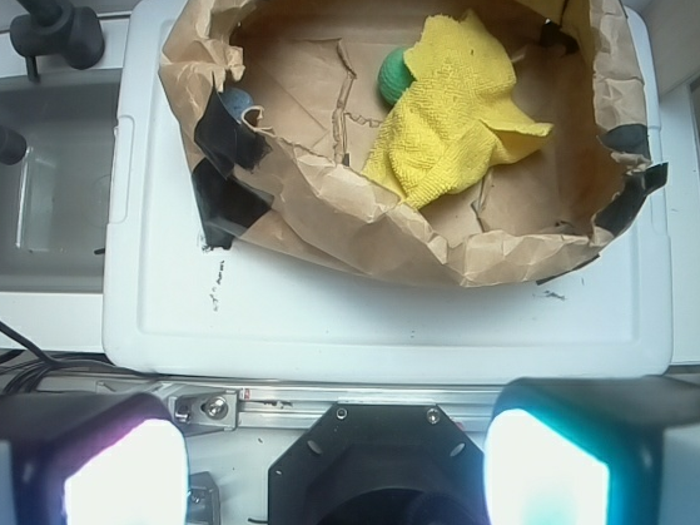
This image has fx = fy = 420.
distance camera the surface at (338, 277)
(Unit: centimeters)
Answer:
28.7 centimetres
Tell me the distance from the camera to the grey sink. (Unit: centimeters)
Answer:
31.8 centimetres
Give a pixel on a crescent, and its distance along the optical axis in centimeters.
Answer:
crescent not found
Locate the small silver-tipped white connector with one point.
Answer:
no small silver-tipped white connector in view
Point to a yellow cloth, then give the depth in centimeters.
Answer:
(455, 109), 25.0 centimetres
